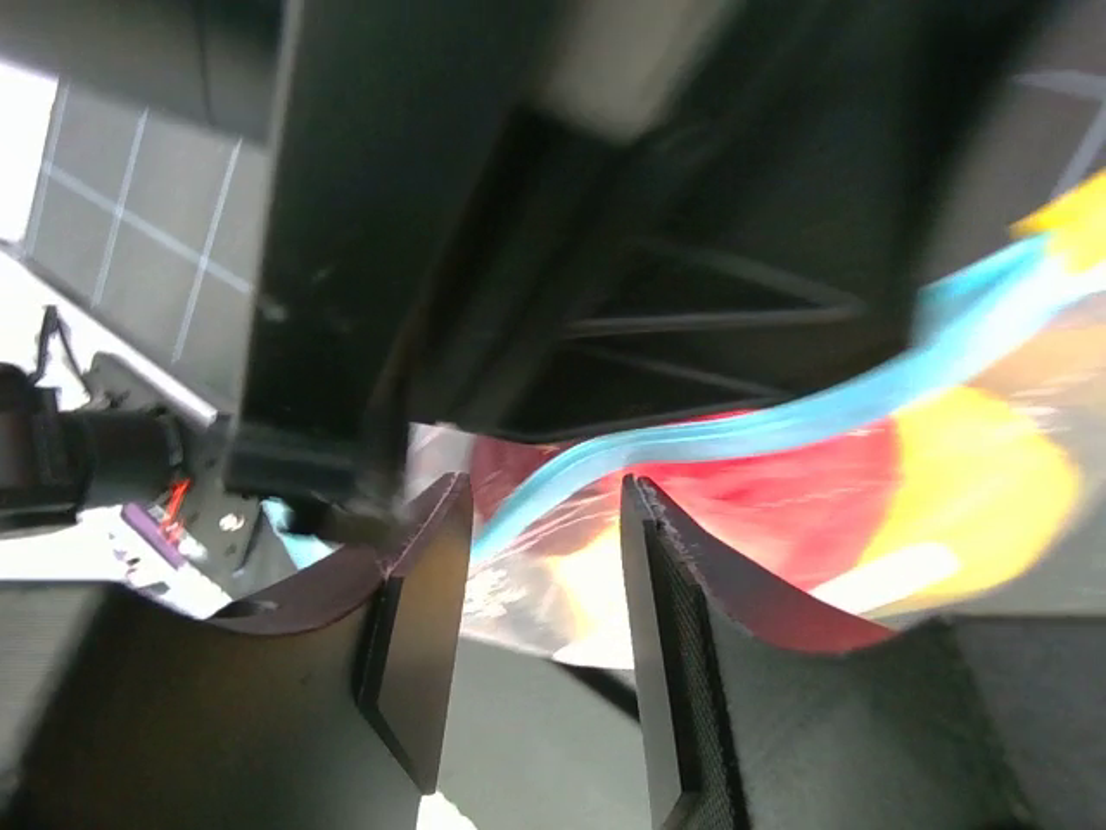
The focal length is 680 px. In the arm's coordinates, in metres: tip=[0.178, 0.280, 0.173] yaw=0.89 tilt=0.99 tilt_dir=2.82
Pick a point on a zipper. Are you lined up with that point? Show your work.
Zipper: at (778, 424)
Spot straight below the gripper: (725, 465)
Gap right in the picture ≈ 0.052 m
Gap up in the picture ≈ 0.015 m
Picture right, in the arm's axes = (cos(yaw), sin(yaw)) = (cos(0.89), sin(0.89)) = (0.629, 0.777)
Picture up, in the arm's axes = (-sin(yaw), cos(yaw)) = (-0.777, 0.629)
Move = gap right · picture right + gap up · picture up = 0.052 · (0.629, 0.777) + 0.015 · (-0.777, 0.629) = (0.021, 0.050) m
New position = tip + move = (0.178, 0.280) + (0.021, 0.050) = (0.199, 0.330) m
Length of the move = √(0.021² + 0.050²) = 0.054 m
Lined up (within 0.02 m)? 0.054 ≥ 0.02, so no
